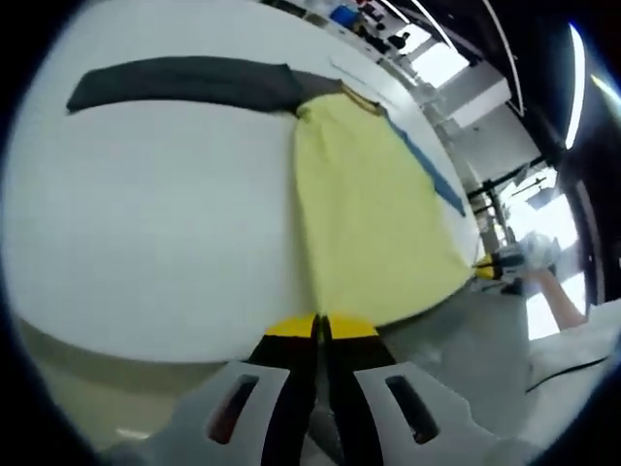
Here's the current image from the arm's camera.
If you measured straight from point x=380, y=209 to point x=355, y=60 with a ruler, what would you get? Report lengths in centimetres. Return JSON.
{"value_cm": 74.1}

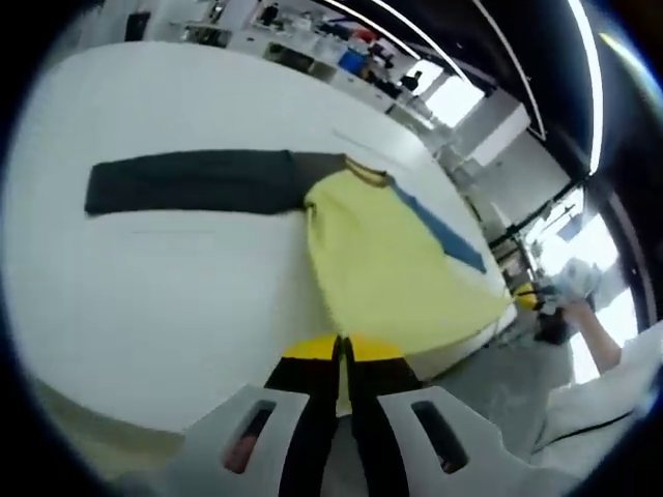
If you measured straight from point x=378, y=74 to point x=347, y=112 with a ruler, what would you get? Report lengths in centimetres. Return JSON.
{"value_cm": 213.7}

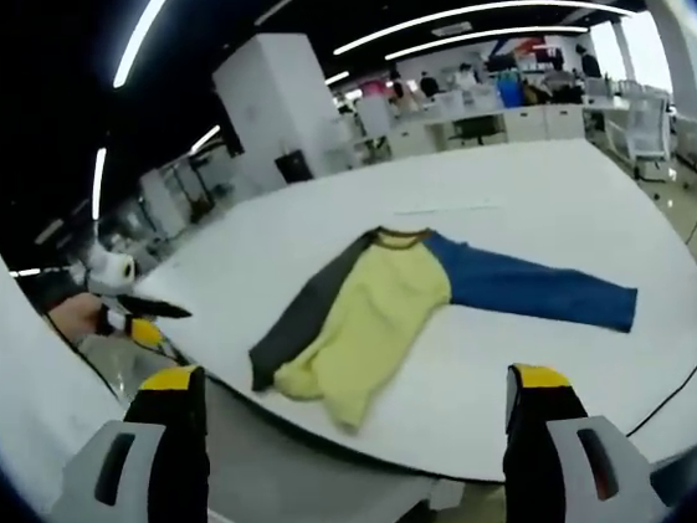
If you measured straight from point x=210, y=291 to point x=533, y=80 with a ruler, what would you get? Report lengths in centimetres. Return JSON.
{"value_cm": 668.2}

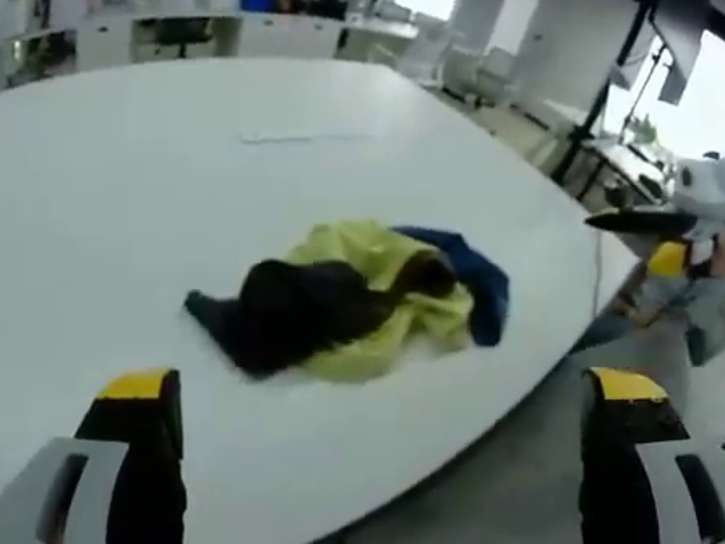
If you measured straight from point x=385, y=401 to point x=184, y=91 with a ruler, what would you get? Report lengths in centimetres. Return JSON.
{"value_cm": 79.7}

